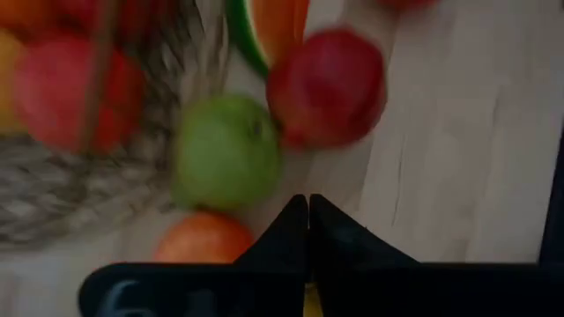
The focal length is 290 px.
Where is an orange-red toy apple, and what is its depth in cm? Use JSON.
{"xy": [326, 89], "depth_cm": 17.4}
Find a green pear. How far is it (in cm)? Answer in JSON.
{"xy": [227, 161], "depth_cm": 17.0}
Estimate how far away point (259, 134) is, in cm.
18.2
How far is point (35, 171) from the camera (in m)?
0.226
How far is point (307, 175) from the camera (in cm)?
23.5
